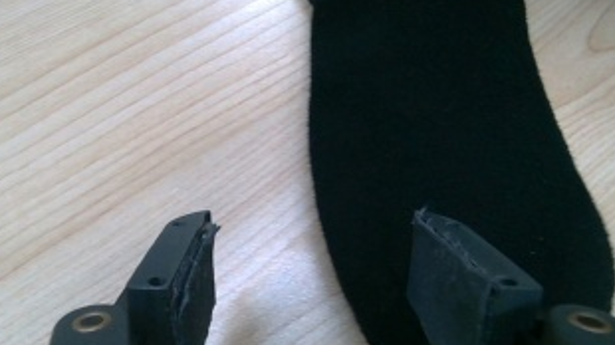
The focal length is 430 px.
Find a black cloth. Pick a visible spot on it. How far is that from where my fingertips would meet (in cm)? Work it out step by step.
Where the fingertips would meet: at (302, 248), depth ~ 11.4 cm
Black cloth: at (437, 137), depth ~ 13.8 cm
Ahead = object depth - fingertip depth = 13.8 - 11.4 = 2.4 cm
Right of the fingertips ~ 4.6 cm
Down from the fingertips ~ -3.4 cm
Total distance = sqrt(ahead**2 + right**2 + down**2) = sqrt(2.4**2 + 4.6**2 + (-3.4)**2) = 6.2 cm
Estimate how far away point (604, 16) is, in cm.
17.1
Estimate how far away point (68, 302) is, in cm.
13.5
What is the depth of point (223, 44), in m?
0.18
